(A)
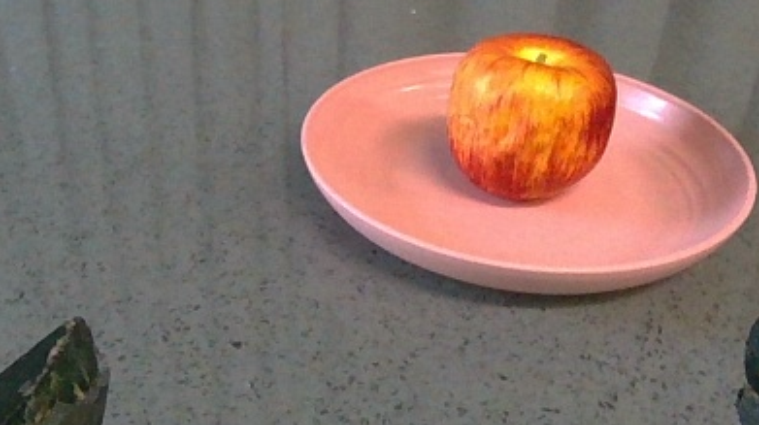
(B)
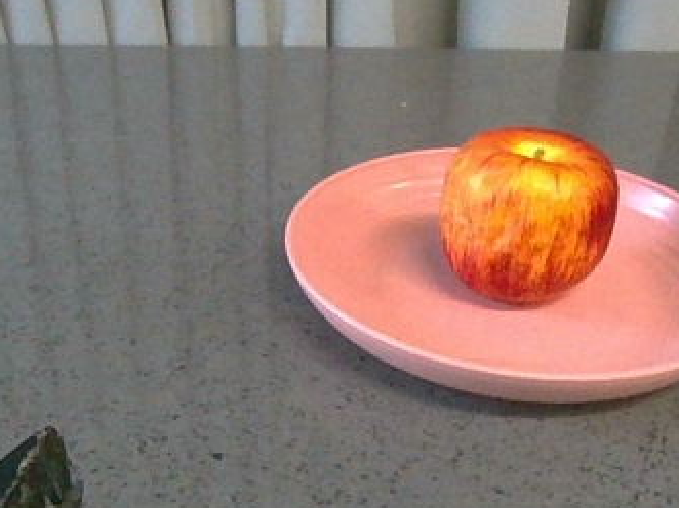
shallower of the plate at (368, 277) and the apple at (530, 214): the apple
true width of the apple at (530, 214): 6 centimetres
